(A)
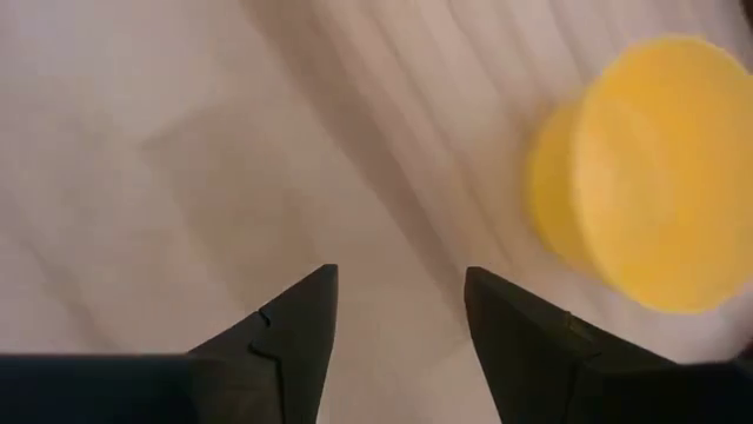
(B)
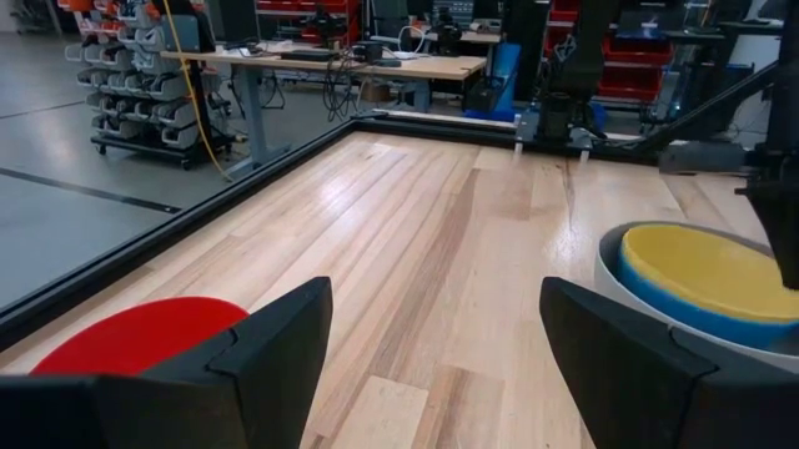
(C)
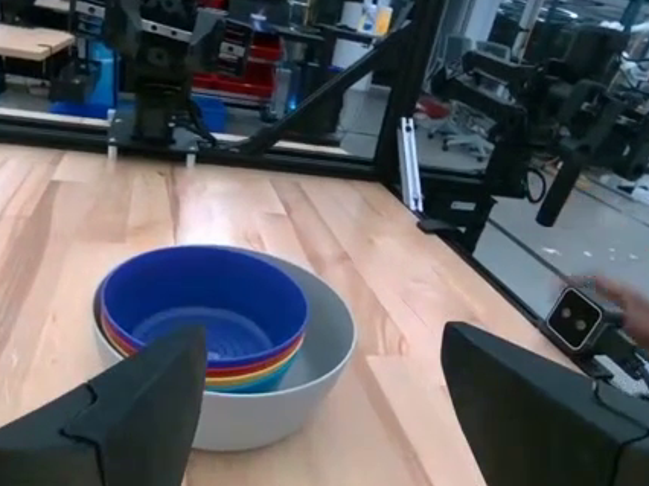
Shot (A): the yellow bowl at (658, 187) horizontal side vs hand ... right
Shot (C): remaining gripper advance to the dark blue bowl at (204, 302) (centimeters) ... 21.5
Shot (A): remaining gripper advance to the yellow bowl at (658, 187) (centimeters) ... 11.5
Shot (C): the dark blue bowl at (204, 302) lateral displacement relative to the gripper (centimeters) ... left 6.5
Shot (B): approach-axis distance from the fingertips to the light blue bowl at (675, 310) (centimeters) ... 13.1
